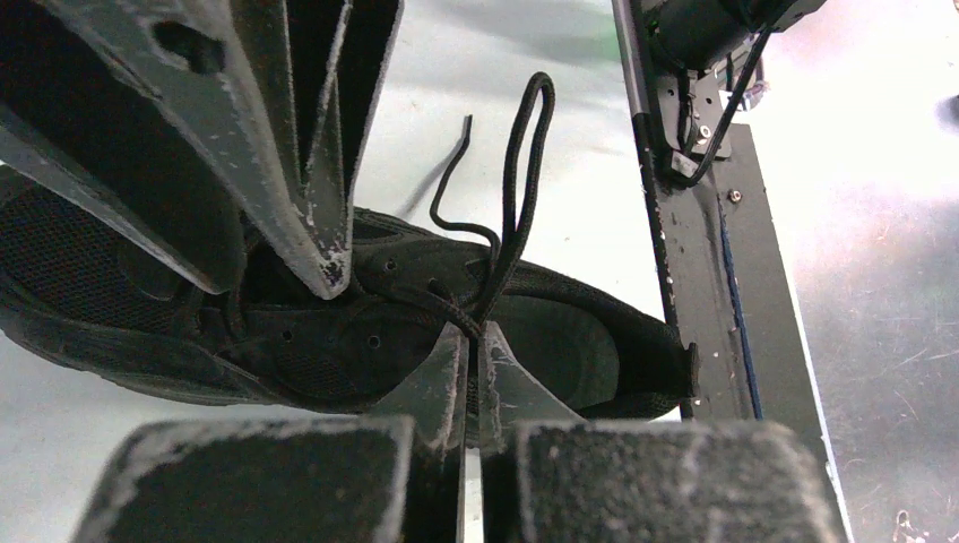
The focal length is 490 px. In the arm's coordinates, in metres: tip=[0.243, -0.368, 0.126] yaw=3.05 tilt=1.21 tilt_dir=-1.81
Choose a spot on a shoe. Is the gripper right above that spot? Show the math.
Shoe: at (261, 344)
Spot straight below the gripper: (396, 367)
Error right in the picture ≈ -0.062 m
Error up in the picture ≈ -0.003 m
Picture right, in the arm's axes = (cos(yaw), sin(yaw)) = (cos(3.05), sin(3.05)) = (-0.996, 0.091)
Picture up, in the arm's axes = (-sin(yaw), cos(yaw)) = (-0.091, -0.996)
Move = error right × picture right + error up × picture up = -0.062 × (-0.996, 0.091) + (-0.003) × (-0.091, -0.996) = (0.062, -0.003) m
Goal = tip + move = (0.243, -0.368) + (0.062, -0.003) = (0.305, -0.371) m
Distance to move = √(0.062² + (-0.003)²) = 0.062 m
Lined up (within 0.02 m)? 0.062 ≥ 0.02, so no
